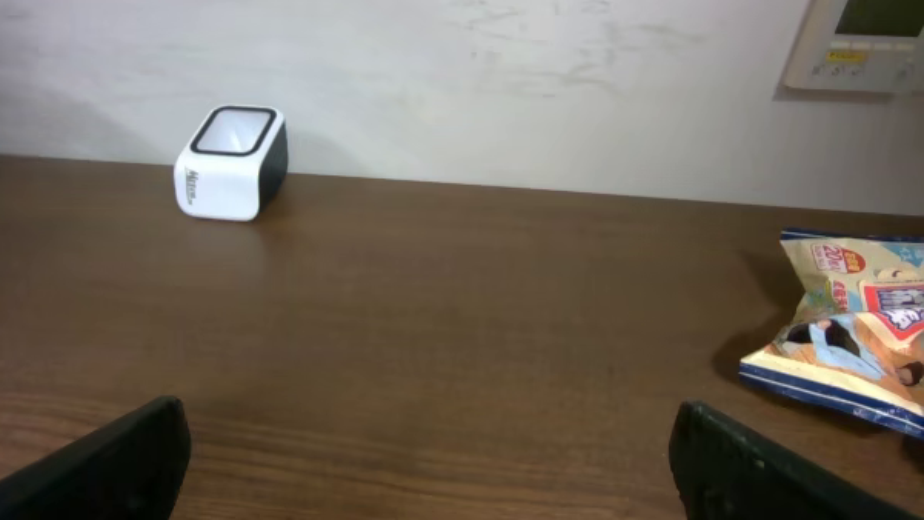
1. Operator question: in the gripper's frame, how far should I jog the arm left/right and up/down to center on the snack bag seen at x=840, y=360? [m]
right 0.268 meters, down 0.134 meters
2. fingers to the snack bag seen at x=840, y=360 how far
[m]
0.356 meters
